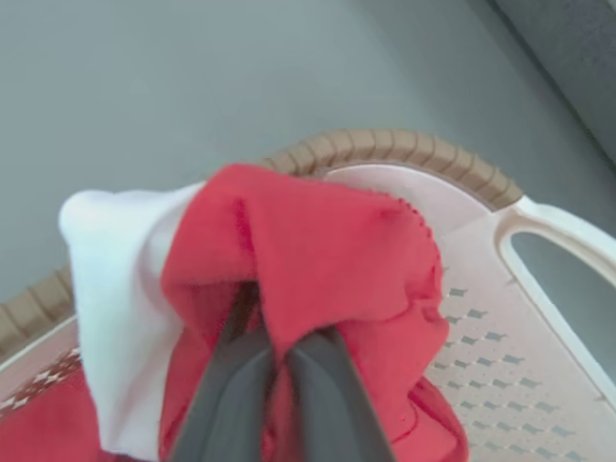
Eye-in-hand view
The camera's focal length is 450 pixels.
need distance point 18,72 to point 459,200
(a) 28.1 cm
(b) 109.8 cm
(c) 14.2 cm
(d) 55.5 cm
=> (a)
How far is point 18,72 from where the picture was taken?
(a) 15.7 cm
(b) 27.0 cm
=> (b)
Point 233,150 or point 459,200: which one is nearer the camera?
(a) point 459,200
(b) point 233,150
=> (a)
14 cm — is point 14,317 closer than that to the camera?
(a) Yes
(b) No
=> (a)
For this image, determine the depth of point 57,99.
(a) 48.9 cm
(b) 27.5 cm
(c) 8.7 cm
(d) 15.4 cm
=> (b)
